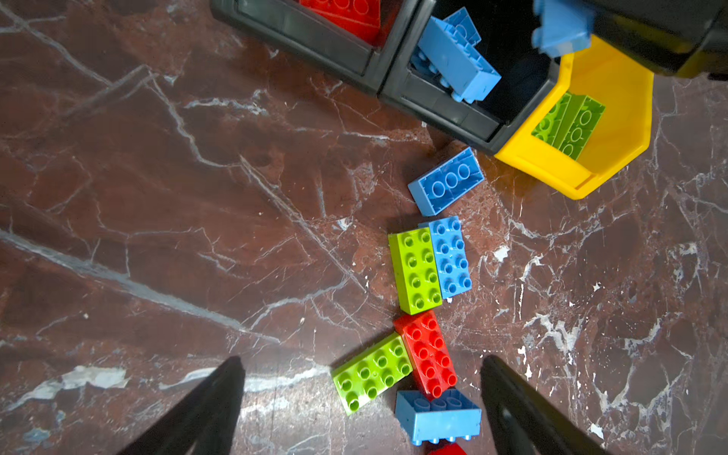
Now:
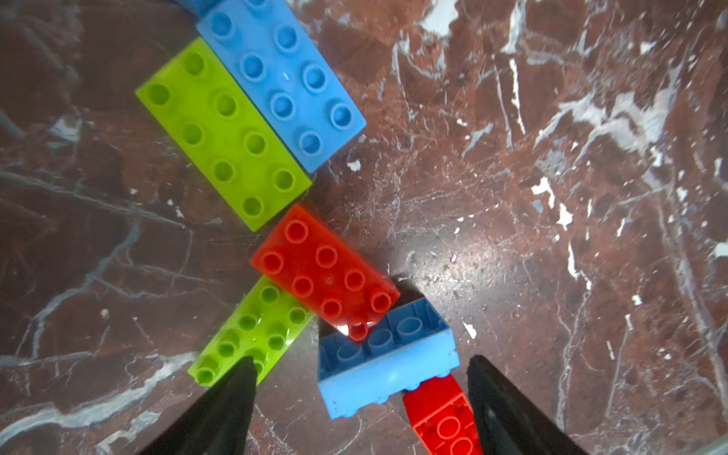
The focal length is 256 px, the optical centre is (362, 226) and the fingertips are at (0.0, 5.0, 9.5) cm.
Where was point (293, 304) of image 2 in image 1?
[405, 361]
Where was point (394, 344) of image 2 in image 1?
[447, 408]
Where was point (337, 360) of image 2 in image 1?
[416, 405]
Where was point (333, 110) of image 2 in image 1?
[464, 279]
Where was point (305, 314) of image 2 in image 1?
[409, 370]
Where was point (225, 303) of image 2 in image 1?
[362, 343]
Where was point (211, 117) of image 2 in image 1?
[421, 259]
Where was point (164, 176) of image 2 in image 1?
[370, 264]
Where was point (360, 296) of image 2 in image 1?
[442, 372]
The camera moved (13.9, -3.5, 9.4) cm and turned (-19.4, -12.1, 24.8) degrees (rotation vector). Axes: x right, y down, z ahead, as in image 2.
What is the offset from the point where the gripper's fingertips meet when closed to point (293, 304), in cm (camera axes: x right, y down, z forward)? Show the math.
Same point in image 1: (405, 361)
Lens distortion: small
With the camera's turn undone = (405, 361) rotated by (19.4, 12.1, -24.8) degrees = (490, 232)
Shift in x = 490 − 293 = 197 px
Pixels from centre = 490 − 362 = 128 px
Depth = (focal length × move right − pixels from centre × move ahead) ÷ shift = (256 × 13.9 − 128 × 9.4) ÷ 197 = (3558.4 − 1203.2) ÷ 197 = 2355.2 ÷ 197 = 12.0 cm
Right of the camera ≈ -3.2 cm
Down from the camera ≈ 3.4 cm
Offset = (right, down, depth) − fingertips = (-3.2, 3.4, 12.0) − (0.0, 5.0, 9.5) = (-3.2, -1.6, 2.5) cm
Between the fingers? no
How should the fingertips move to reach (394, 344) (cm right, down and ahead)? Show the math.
Same point in image 1: (447, 408)
Lens distortion: small
With the camera's turn undone = (447, 408) rotated by (19.4, 12.1, -24.8) degrees = (546, 256)
Shift in x = 546 − 394 = 152 px
Pixels from centre = 546 − 362 = 184 px
Depth = (focal length × move right − pixels from centre × move ahead) ÷ shift = (256 × 13.9 − 184 × 9.4) ÷ 152 = (3558.4 − 1729.6) ÷ 152 = 1828.8 ÷ 152 = 12.0 cm
Right of the camera ≈ 1.5 cm
Down from the camera ≈ 5.2 cm
Offset = (right, down, depth) − fingertips = (1.5, 5.2, 12.0) − (0.0, 5.0, 9.5) = (1.5, 0.2, 2.5) cm
Between the fingers? no
